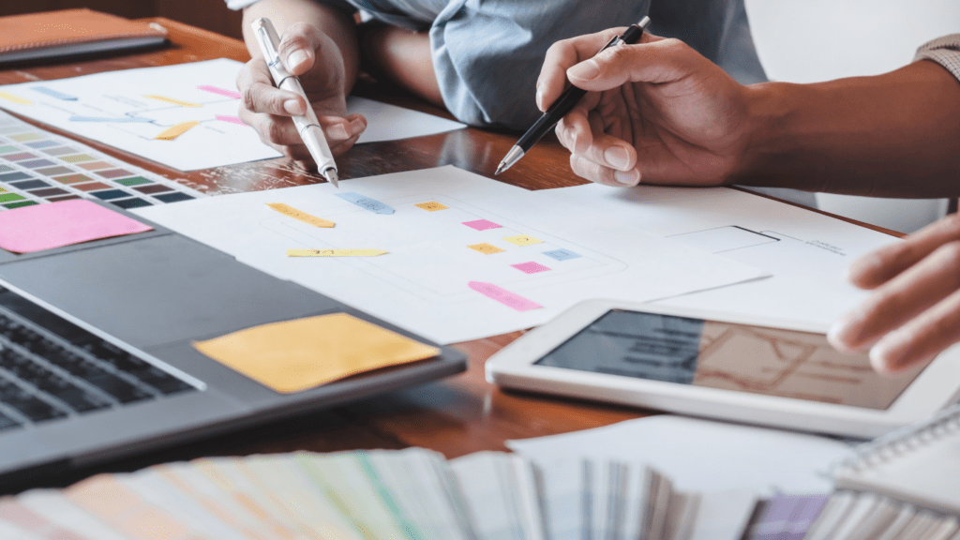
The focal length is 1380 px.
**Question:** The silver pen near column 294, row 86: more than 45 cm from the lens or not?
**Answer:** Yep

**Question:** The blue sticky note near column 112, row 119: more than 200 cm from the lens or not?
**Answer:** Nope

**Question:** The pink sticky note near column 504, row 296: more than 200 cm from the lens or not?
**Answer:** Nope

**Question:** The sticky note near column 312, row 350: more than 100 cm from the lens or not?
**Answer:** Nope

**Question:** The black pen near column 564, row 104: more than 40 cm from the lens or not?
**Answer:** Yep

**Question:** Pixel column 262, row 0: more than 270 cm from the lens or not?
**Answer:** Nope

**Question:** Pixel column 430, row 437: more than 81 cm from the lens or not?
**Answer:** Nope

